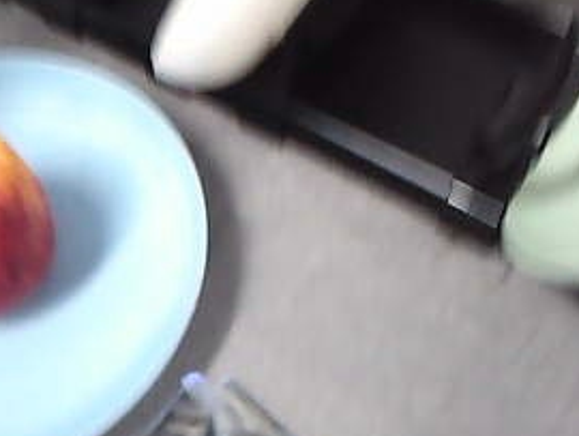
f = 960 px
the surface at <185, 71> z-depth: 351 millimetres
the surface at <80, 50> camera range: 462 millimetres
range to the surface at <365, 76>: 441 millimetres
